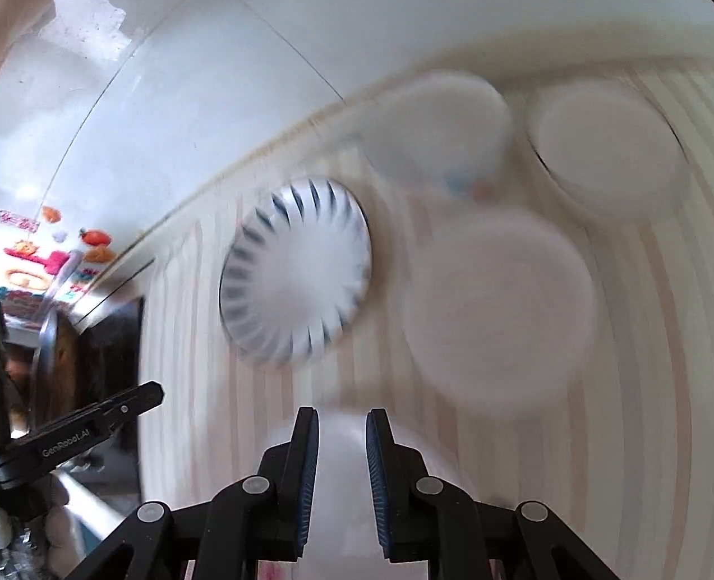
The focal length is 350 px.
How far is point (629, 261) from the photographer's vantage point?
0.188 meters

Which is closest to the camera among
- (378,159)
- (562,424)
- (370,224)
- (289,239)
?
(562,424)

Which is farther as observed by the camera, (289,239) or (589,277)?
(289,239)

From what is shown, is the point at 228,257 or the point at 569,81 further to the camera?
the point at 228,257

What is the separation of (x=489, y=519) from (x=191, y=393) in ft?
1.280

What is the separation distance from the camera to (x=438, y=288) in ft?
0.644

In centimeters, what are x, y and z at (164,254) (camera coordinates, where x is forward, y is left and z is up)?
(49.0, 30.3, 6.4)

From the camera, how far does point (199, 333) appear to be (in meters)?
0.389

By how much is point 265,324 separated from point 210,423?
0.432 ft

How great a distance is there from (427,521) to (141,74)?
36.4cm

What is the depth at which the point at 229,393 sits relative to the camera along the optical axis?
0.335 meters

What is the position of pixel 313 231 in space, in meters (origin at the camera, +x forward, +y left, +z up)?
(0.337, 0.042, 0.058)

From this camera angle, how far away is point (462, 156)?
0.675ft

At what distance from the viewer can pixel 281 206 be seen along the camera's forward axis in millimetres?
343

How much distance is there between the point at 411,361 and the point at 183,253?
0.373 m

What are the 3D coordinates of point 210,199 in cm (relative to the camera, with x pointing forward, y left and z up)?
(41.2, 18.8, 12.1)

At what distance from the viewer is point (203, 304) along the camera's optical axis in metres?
0.398

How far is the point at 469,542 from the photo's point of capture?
0.051m

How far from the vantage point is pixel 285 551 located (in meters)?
0.057

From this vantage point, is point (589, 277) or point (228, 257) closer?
point (589, 277)

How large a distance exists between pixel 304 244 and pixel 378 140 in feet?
0.435

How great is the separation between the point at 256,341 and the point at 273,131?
222 mm

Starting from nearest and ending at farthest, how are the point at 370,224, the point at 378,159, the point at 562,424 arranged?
the point at 562,424
the point at 378,159
the point at 370,224
